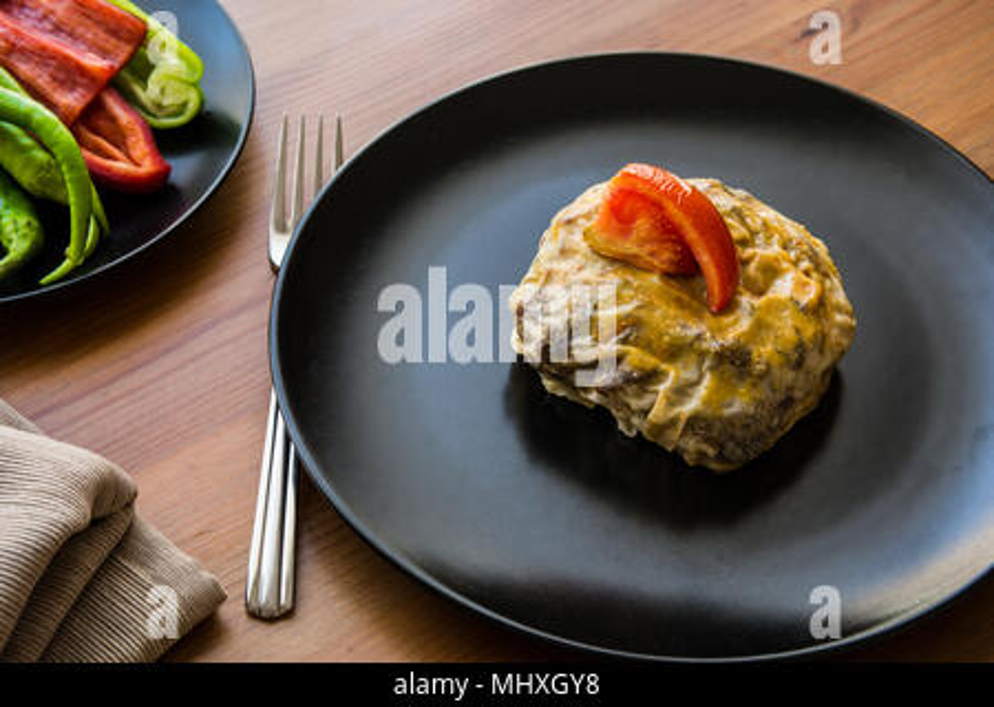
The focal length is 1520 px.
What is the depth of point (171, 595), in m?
0.43
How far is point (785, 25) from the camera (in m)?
0.61
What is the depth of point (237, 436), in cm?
48.0
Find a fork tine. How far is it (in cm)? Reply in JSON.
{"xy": [281, 182], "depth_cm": 53.3}
